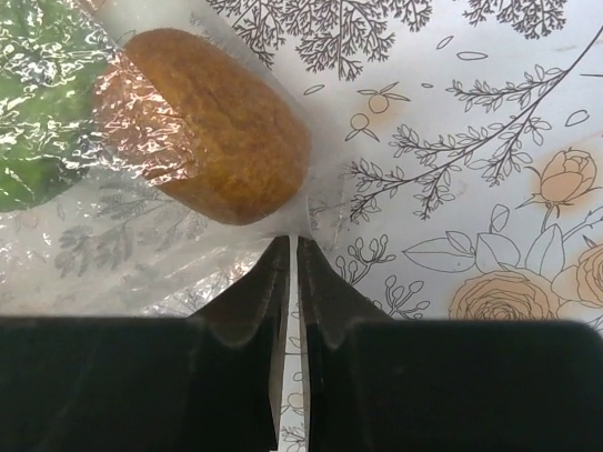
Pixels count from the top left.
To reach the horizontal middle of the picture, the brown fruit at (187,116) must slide right.
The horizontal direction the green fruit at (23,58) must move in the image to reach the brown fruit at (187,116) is right.
